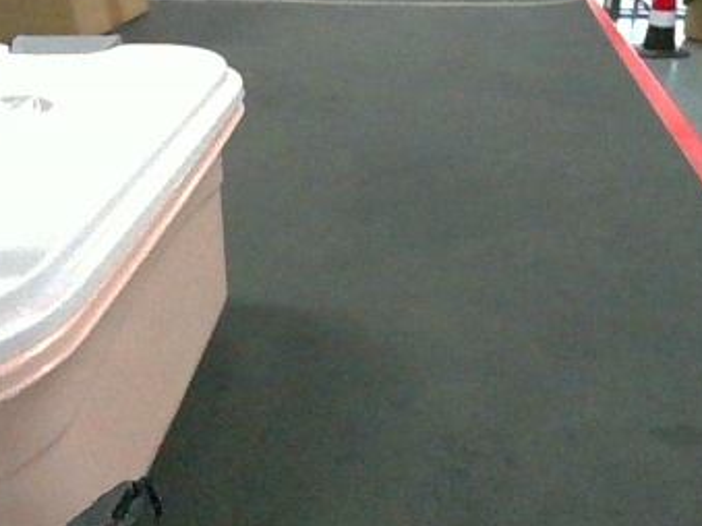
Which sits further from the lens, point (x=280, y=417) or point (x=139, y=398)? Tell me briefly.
Measured from the camera, the farther of point (x=139, y=398) and point (x=280, y=417) is point (x=280, y=417).
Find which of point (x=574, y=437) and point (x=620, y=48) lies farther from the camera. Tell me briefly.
Checking point (x=574, y=437) against point (x=620, y=48), the farther from the camera turns out to be point (x=620, y=48).
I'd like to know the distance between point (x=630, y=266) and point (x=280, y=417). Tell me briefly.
In the real scene, point (x=630, y=266) and point (x=280, y=417) are separated by 0.304 m, point to point.
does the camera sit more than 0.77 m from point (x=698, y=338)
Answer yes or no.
No.
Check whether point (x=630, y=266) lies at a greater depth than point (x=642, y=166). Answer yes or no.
No.
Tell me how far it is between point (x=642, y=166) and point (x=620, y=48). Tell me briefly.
The distance from point (x=642, y=166) to point (x=620, y=48) is 0.485 m.
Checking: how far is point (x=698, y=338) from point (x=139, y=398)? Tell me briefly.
Point (x=698, y=338) and point (x=139, y=398) are 0.349 m apart.
